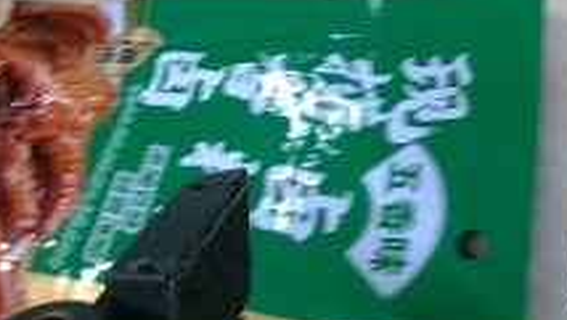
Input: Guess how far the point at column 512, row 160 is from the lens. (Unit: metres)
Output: around 0.137 metres
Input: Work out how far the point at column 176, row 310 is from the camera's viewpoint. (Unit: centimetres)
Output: around 6.9 centimetres
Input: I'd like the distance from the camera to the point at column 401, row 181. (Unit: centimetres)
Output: around 14.5 centimetres
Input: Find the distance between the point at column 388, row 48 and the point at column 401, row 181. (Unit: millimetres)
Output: around 45 millimetres
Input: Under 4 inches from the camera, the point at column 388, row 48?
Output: no
